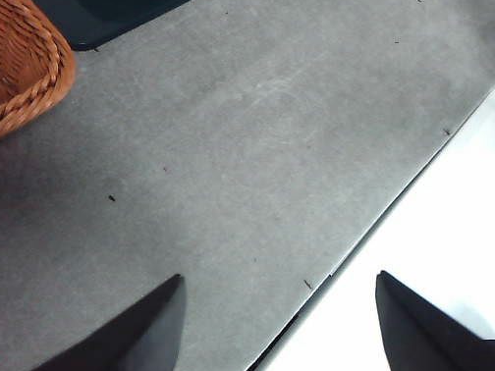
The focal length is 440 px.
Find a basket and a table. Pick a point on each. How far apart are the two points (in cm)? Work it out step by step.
Basket: pixel (5, 60), depth ≈ 30.1 cm
Table: pixel (254, 119), depth ≈ 37.8 cm
Gap in the image plane ≈ 16.6 cm
Depth gap = 37.8 - 30.1 = 7.7 cm
Total distance = √(gap in the image plane² + depth gap²) = √(16.6² + 7.7²) = 18.3 cm
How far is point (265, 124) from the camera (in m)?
0.38
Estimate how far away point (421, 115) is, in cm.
44.5
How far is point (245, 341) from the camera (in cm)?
31.6
